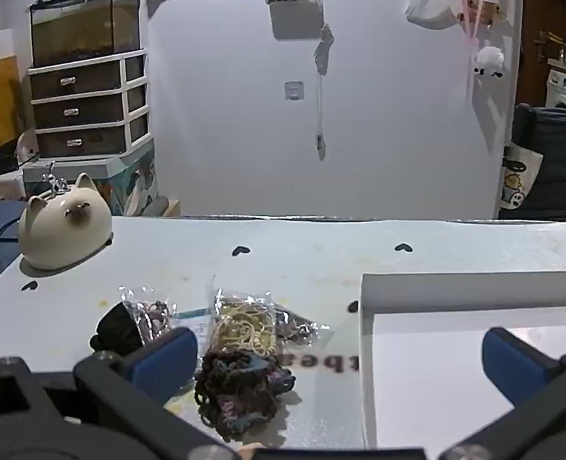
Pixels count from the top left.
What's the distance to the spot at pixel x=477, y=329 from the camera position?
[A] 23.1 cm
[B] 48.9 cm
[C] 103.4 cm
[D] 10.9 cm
B
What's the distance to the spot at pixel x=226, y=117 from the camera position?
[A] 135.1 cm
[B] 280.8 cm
A
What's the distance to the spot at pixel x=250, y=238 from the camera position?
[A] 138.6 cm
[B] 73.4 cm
B
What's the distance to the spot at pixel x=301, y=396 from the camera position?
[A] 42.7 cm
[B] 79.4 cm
A
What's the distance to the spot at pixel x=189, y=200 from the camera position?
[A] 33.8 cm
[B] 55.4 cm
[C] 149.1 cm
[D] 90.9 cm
C
